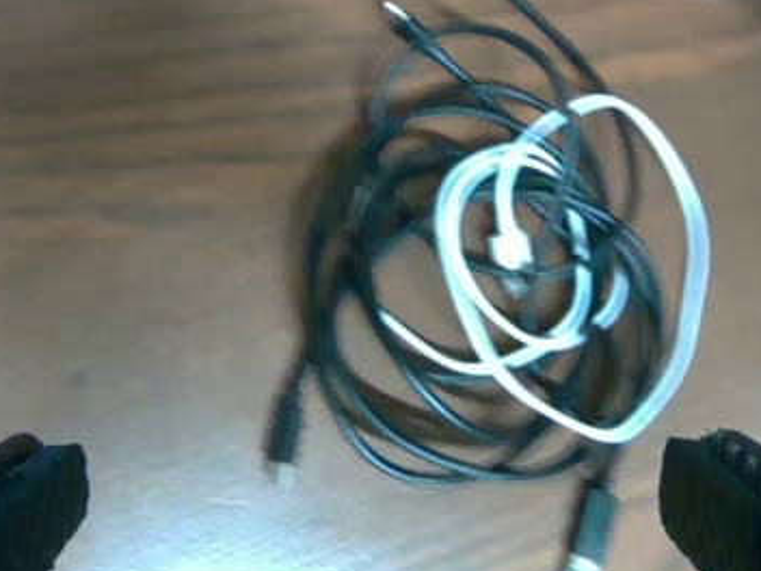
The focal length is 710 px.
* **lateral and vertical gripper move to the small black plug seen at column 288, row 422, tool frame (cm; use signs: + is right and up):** (-3.2, -10.2)
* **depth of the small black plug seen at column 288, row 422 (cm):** 25.5
